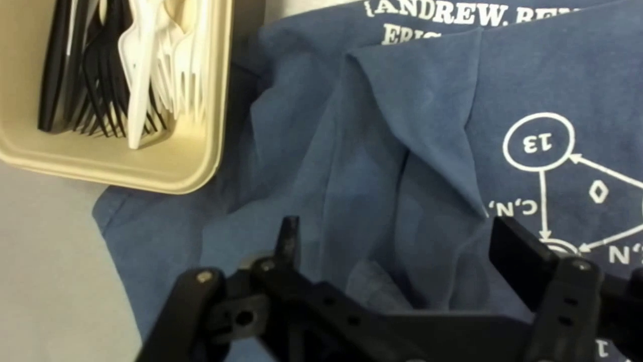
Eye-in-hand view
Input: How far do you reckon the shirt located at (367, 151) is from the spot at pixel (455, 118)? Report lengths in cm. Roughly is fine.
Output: About 4 centimeters, straight-line.
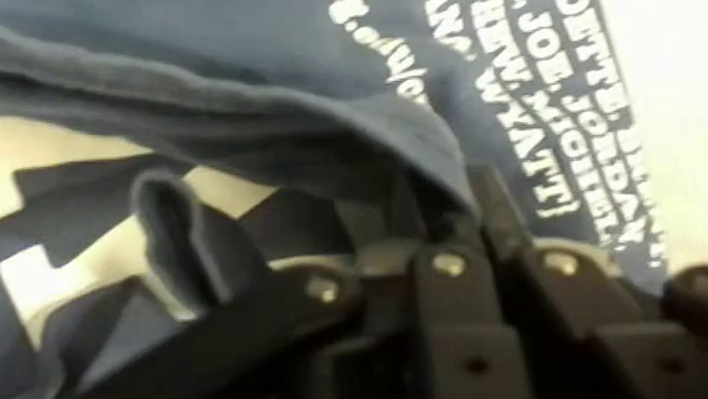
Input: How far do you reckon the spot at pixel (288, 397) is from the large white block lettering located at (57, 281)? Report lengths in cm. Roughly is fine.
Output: About 18 centimeters, straight-line.
